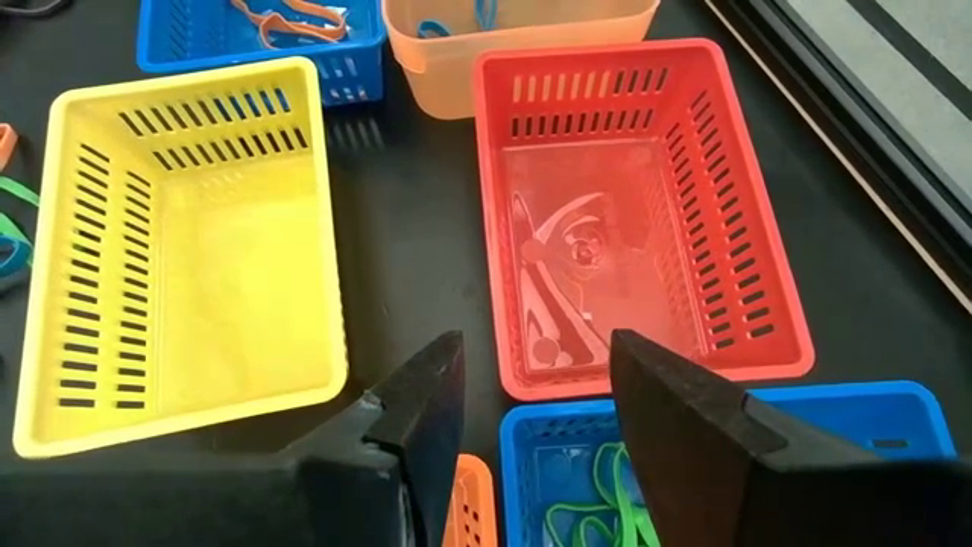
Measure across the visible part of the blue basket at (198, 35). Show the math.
Physical span ≈ 10.8 cm
Edges: (138, 53), (380, 53)
Span in pixels = 380 - 138 = 242 px
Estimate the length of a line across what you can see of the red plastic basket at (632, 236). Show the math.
Physical span ≈ 11.4 cm
Edges: (487, 229), (768, 203)
Span in pixels = sqrt((768 - 487)^2 + (229 - 203)^2) = 282 px
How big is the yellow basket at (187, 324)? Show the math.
Physical span ≈ 11.3 cm
Edges: (34, 272), (333, 240)
Span in pixels = sqrt((333 - 34)^2 + (272 - 240)^2) = 301 px
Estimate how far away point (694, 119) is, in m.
0.236
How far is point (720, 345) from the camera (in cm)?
22.3
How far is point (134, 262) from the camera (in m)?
0.231
